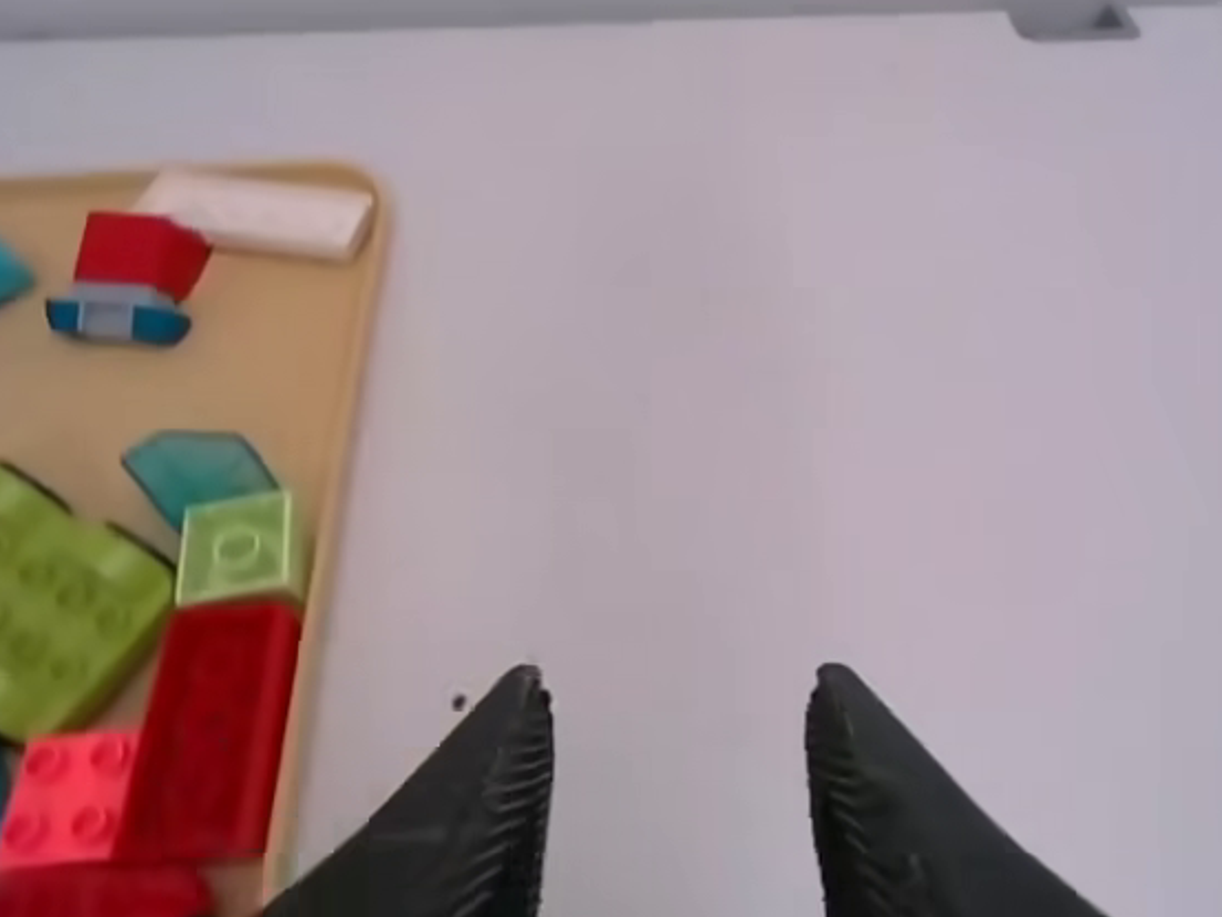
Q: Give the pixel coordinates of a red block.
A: [213, 732]
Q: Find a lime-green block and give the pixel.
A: [239, 551]
